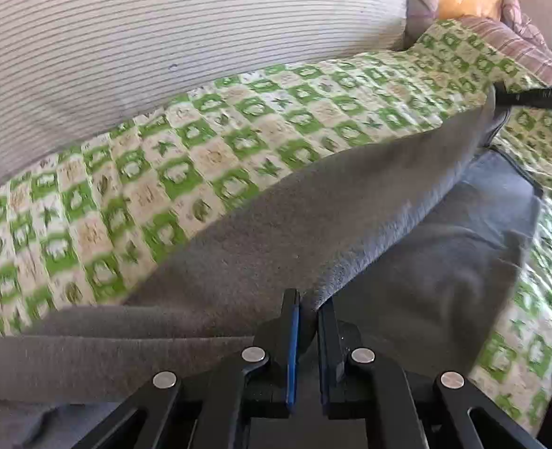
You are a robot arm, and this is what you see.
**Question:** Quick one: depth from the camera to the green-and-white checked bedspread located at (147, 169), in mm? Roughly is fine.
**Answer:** Approximately 270 mm.

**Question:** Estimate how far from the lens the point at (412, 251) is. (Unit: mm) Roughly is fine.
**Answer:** Around 228 mm.

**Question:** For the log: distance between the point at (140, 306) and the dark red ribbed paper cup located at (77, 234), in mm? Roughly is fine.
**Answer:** No dark red ribbed paper cup in view, so I can't say.

